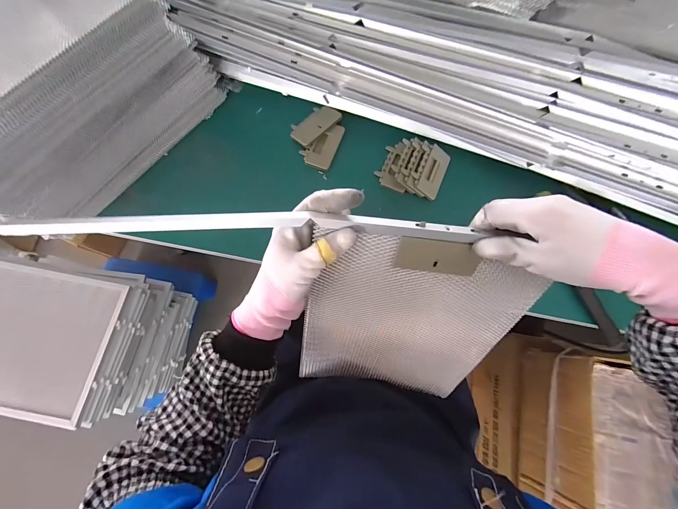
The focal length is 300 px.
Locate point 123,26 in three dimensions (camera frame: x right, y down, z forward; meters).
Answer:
(-0.251, -0.266, 0.347)

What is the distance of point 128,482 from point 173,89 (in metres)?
0.491

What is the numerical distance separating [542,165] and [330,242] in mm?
391

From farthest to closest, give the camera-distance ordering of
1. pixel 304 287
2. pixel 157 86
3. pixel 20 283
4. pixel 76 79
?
pixel 20 283 → pixel 157 86 → pixel 76 79 → pixel 304 287

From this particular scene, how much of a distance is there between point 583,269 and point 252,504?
0.294 metres

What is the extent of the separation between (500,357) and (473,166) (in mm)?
525

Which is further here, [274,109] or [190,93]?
[274,109]

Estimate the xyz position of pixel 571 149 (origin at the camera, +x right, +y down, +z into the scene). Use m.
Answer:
(0.344, -0.156, 0.442)

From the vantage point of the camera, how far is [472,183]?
49.5cm

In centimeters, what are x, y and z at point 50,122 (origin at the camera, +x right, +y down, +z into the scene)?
(-34.5, -15.8, 35.7)

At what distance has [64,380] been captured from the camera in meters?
0.745

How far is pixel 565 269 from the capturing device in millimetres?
239

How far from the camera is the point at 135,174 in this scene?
48.4cm

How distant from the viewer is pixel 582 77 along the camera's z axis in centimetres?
45.1

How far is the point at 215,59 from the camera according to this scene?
1.567ft

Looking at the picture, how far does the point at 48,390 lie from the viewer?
73.5cm

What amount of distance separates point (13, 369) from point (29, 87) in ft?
2.351

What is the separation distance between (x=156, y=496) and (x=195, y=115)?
512 mm

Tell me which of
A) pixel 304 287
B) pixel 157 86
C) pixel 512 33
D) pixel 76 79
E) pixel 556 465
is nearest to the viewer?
pixel 304 287

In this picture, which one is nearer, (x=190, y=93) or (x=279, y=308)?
(x=279, y=308)

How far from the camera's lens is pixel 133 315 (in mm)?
649

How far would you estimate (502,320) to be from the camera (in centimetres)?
37.1

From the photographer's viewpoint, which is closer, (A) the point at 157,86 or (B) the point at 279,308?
(B) the point at 279,308
